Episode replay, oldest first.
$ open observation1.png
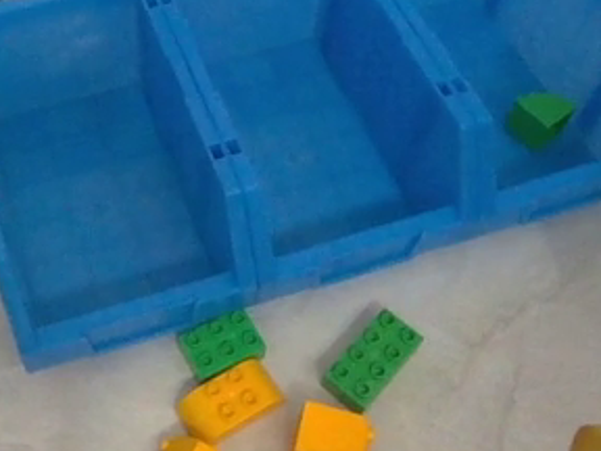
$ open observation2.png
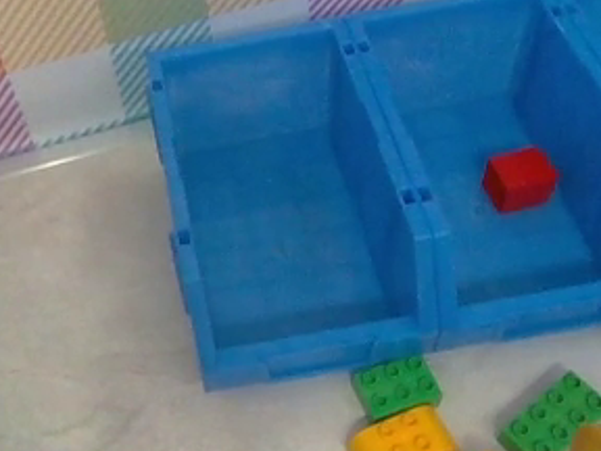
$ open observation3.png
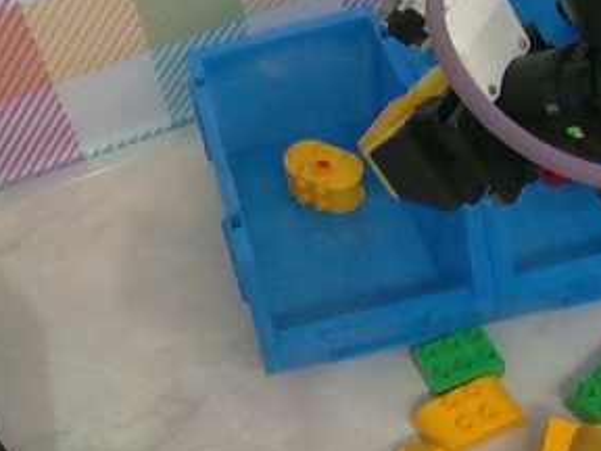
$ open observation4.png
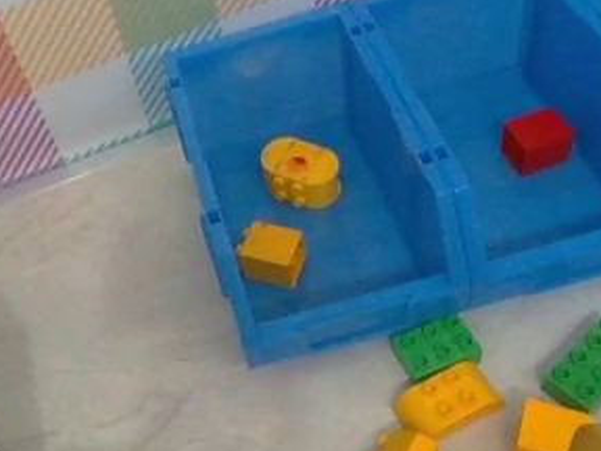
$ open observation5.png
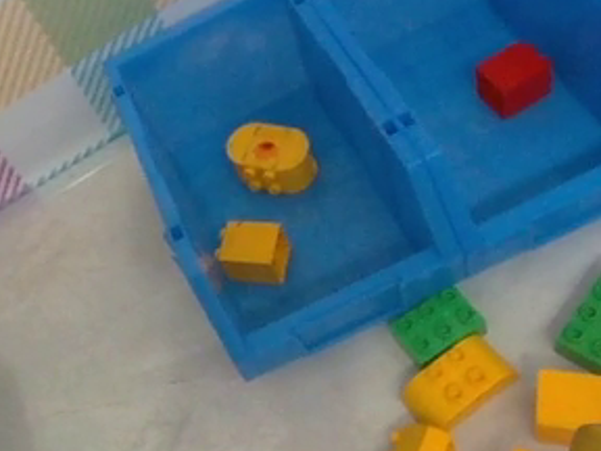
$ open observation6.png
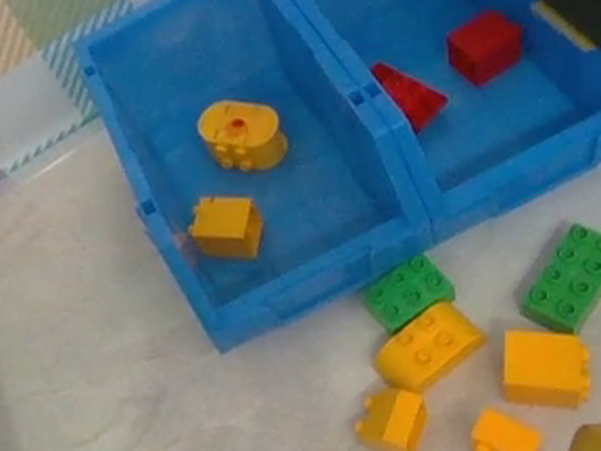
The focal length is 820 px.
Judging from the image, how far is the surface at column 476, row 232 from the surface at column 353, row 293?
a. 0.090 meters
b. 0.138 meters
a. 0.090 meters
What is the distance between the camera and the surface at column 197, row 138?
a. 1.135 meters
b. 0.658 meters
b. 0.658 meters
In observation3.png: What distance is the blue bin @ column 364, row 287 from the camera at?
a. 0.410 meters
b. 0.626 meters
b. 0.626 meters
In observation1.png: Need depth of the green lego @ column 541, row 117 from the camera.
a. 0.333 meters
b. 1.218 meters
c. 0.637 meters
c. 0.637 meters
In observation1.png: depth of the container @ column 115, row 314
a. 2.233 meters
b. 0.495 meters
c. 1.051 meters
b. 0.495 meters
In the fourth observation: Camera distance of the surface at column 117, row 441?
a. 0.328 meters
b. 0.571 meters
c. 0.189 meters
b. 0.571 meters
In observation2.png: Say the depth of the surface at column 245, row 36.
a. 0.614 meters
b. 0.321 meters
a. 0.614 meters
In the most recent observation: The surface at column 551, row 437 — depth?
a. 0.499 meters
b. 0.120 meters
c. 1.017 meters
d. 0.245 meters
a. 0.499 meters
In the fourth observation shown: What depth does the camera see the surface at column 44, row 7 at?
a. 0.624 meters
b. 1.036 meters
a. 0.624 meters
